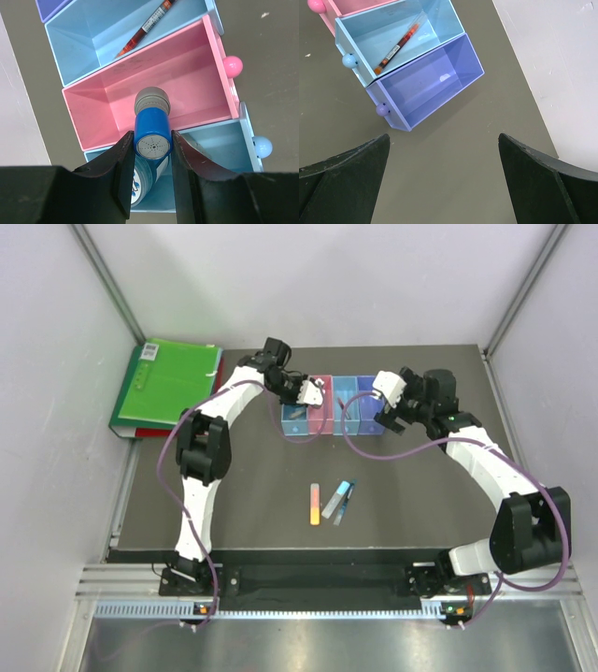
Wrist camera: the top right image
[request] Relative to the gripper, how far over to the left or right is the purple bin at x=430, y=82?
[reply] left: 2.8 centimetres
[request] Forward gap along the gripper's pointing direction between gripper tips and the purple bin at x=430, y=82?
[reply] 17.8 centimetres
